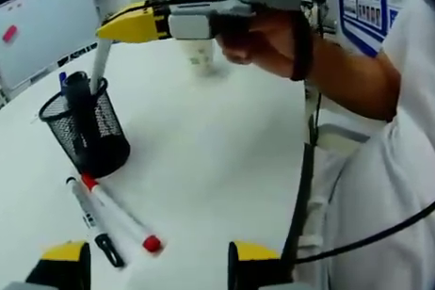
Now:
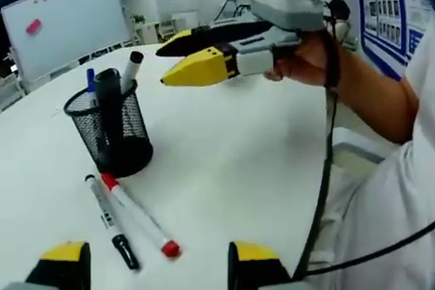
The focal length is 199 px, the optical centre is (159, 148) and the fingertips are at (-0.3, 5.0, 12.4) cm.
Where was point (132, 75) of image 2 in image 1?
[100, 75]
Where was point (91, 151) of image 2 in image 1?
[69, 153]
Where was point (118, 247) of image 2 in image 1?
[101, 246]
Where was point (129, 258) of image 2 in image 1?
[113, 256]
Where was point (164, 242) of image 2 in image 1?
[145, 238]
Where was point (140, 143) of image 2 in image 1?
[117, 141]
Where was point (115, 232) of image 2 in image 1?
[97, 232]
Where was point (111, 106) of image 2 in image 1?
[83, 109]
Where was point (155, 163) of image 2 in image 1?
[133, 160]
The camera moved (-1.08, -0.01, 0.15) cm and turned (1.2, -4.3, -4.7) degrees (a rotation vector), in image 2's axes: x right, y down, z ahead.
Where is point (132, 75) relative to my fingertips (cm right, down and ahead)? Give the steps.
In image 1: (100, 75)
Lens distortion: small
With the camera's turn undone = (100, 75) rotated by (-1.2, 4.3, 4.7) degrees = (122, 77)
Shift in x = 122 − 132 = -10 px
Pixels from centre = 122 − 159 = -37 px
Depth = (focal length × move right − pixels from centre × move ahead) / shift = (199 × (-1.08) − (-37) × 0.15) / (-10) = (-214.92 − (-5.55)) / (-10) = -209.37 / (-10) = 20.9 cm
Right of the camera ≈ -3.0 cm
Down from the camera ≈ -8.1 cm
From the fingertips = (right, down, depth) − fingertips = (-3.0, -8.1, 20.9) − (-0.3, 5.0, 12.4) = (-2.7, -13.1, 8.5) cm
Would the fingertips close on that exact spot? no
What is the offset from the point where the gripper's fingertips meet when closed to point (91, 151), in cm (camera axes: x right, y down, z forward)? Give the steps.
In image 1: (69, 153)
Lens distortion: small
With the camera's turn undone = (69, 153) rotated by (-1.2, 4.3, 4.7) degrees = (86, 150)
Shift in x = 86 − 91 = -5 px, too small to triangulate
Depth ≈ 22.7 cm
Right of the camera ≈ -8.0 cm
Down from the camera ≈ 0.3 cm
From the fingertips = (right, down, depth) − fingertips = (-8.0, 0.3, 22.7) − (-0.3, 5.0, 12.4) = (-7.7, -4.7, 10.3) cm
Would the fingertips close on that exact spot? no
